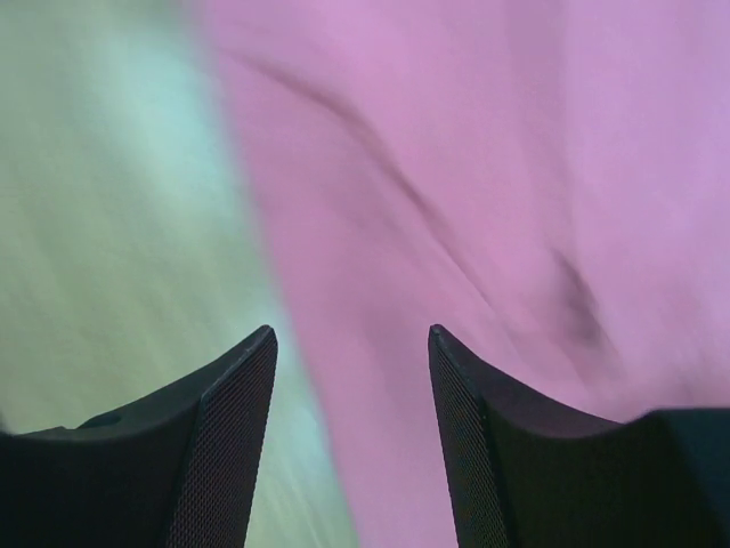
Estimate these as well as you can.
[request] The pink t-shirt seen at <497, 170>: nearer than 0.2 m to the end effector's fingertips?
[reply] Yes.
